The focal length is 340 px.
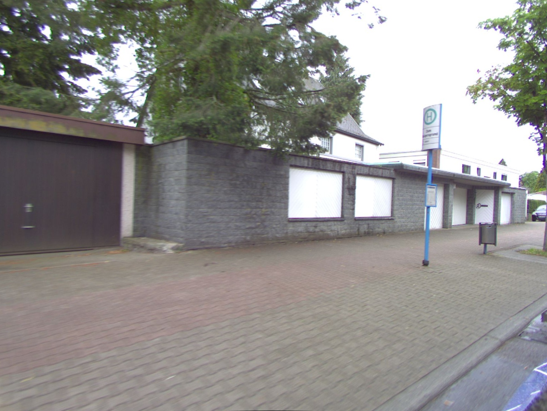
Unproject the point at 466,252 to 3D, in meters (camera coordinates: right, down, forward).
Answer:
(5.25, 1.23, 9.26)

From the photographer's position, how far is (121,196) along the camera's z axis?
26.9ft

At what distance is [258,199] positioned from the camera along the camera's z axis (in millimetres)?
8530

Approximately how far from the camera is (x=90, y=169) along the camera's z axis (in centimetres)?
768

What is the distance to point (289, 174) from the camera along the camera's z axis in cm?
943

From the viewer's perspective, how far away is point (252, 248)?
8051 mm

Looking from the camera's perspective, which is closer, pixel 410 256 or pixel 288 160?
pixel 410 256

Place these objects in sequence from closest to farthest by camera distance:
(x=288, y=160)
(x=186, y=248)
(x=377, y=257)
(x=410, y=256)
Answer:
(x=186, y=248), (x=377, y=257), (x=410, y=256), (x=288, y=160)

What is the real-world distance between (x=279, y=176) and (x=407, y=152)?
102 feet

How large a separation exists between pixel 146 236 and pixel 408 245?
7.27 meters

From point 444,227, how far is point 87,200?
14.5m

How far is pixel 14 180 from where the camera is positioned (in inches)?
268

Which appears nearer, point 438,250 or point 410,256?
point 410,256

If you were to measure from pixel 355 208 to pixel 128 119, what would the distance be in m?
7.56

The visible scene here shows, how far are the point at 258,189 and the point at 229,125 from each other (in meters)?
1.86

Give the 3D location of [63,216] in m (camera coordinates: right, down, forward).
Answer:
(-4.58, 0.24, 7.37)

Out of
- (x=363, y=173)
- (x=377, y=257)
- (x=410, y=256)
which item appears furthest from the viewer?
(x=363, y=173)

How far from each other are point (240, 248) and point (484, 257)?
618 centimetres

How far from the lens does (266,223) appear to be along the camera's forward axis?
345 inches

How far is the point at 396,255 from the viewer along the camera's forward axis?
8225 mm

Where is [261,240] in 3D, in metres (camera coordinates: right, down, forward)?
(-0.31, 0.85, 8.65)

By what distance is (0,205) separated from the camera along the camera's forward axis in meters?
6.68

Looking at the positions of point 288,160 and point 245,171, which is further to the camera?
point 288,160
